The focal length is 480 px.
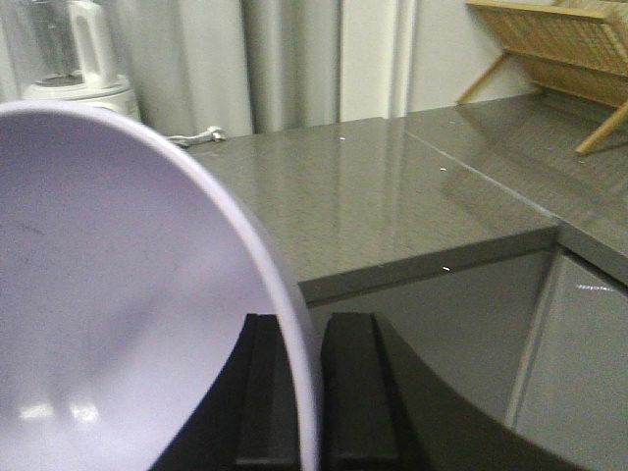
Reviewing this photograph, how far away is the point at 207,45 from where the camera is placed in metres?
1.08

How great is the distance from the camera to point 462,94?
1.33 metres

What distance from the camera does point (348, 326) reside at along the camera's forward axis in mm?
110

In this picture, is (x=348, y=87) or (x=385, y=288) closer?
(x=385, y=288)

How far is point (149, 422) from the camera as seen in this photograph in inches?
6.21

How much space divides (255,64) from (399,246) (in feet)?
2.14

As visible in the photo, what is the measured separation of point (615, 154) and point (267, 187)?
0.70 m

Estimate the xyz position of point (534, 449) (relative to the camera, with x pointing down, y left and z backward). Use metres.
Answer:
(0.031, -0.030, -0.066)

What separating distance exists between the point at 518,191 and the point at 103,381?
81.6 cm

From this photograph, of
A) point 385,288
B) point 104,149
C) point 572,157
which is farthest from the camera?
point 572,157

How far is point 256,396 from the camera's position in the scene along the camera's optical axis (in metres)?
0.08

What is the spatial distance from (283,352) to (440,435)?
38 millimetres

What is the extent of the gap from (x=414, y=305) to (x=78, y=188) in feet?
2.18

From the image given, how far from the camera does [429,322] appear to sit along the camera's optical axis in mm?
779

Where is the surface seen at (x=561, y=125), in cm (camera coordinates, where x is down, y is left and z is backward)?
(-22.4, -58.9, -114.4)

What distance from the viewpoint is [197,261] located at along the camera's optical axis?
0.15 meters

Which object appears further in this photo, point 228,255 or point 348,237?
point 348,237

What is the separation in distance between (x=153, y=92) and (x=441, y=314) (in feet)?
2.54

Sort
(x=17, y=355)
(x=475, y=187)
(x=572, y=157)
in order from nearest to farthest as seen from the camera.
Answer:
(x=17, y=355) → (x=475, y=187) → (x=572, y=157)

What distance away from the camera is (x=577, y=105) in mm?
1275

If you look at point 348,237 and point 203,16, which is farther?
point 203,16

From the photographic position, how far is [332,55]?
1.18 meters

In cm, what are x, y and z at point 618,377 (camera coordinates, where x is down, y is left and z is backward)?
(23.0, -44.8, -70.8)
